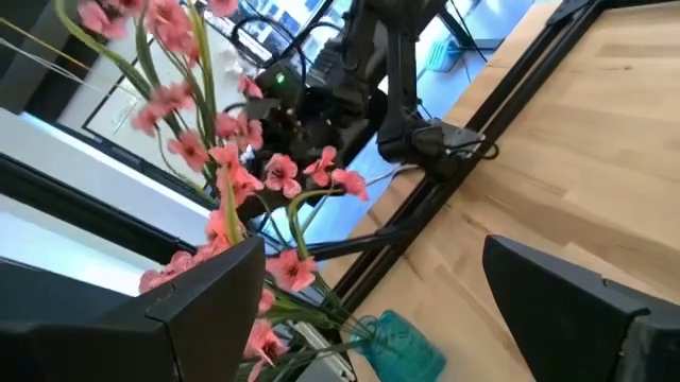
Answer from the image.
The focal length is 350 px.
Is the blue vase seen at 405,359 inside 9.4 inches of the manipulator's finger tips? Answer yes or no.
no
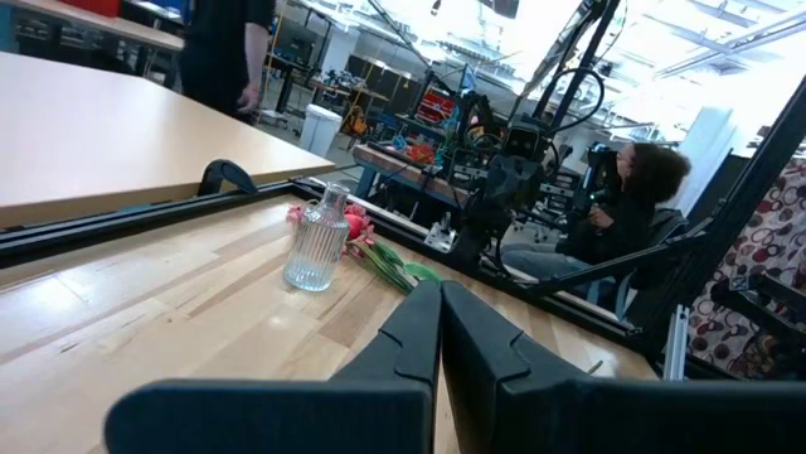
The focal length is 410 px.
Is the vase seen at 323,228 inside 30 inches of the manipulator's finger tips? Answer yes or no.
yes
